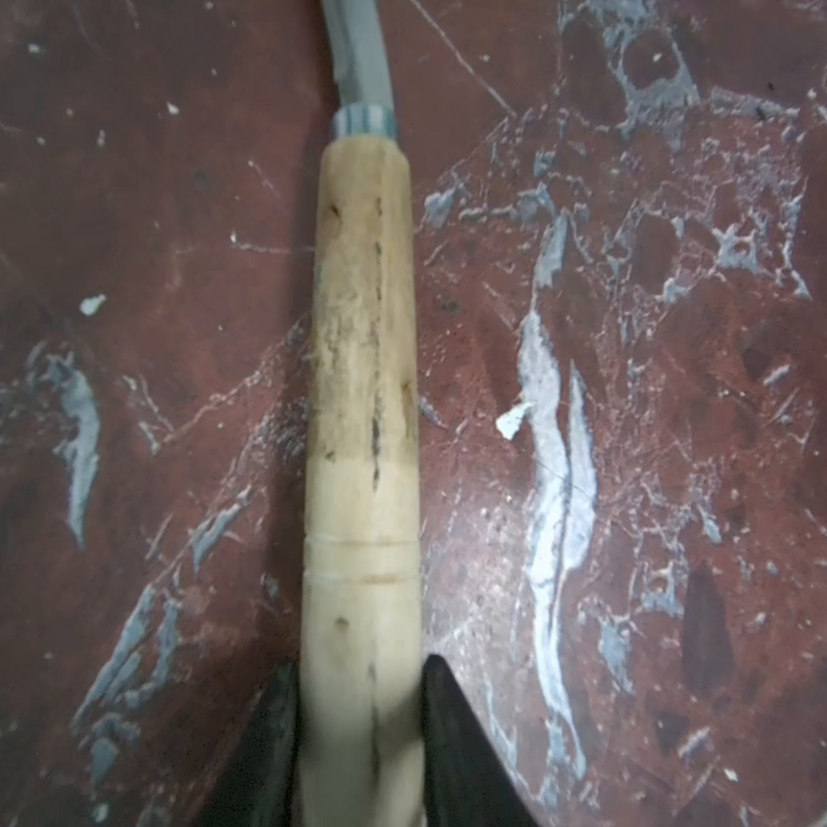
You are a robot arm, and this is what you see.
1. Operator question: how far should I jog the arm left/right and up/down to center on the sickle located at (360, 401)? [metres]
Right 0.000 m, up 0.048 m
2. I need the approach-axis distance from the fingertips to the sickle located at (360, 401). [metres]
0.021 m
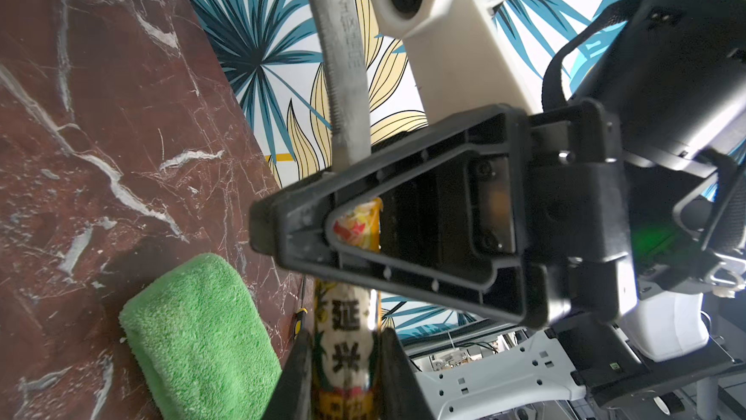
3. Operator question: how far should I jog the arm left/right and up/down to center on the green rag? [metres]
Left 0.103 m, down 0.100 m
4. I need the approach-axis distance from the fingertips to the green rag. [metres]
0.068 m
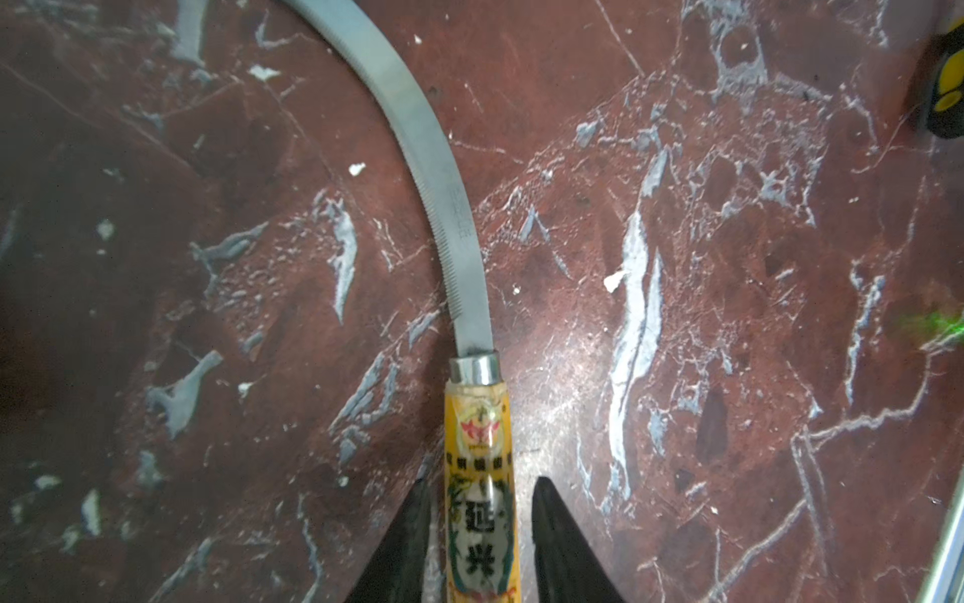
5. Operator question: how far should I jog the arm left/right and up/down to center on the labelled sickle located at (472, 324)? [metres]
Left 0.003 m, up 0.030 m
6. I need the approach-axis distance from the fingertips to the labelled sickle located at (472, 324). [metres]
0.036 m
